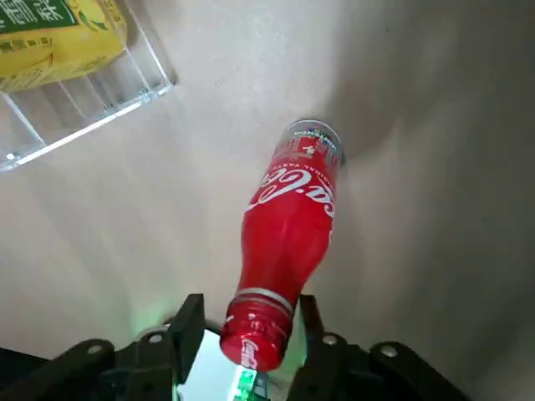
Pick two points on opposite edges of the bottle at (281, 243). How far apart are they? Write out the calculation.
True size: about 4.5 cm
Edge pixels: (241, 229), (321, 258)
Size in the image = sqrt((321 - 241)^2 + (258 - 229)^2) = 85 px
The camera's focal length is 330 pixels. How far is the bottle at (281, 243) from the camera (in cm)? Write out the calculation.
Distance = focal length * true size / size in the image = 330 * 4.5 / 85 = 17.5 cm
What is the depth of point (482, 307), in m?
0.329
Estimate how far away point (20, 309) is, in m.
0.579
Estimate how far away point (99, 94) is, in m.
0.288
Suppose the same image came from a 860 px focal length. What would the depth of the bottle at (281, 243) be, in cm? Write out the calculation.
Distance = focal length * true size / size in the image = 860 * 4.5 / 85 = 45.5 cm
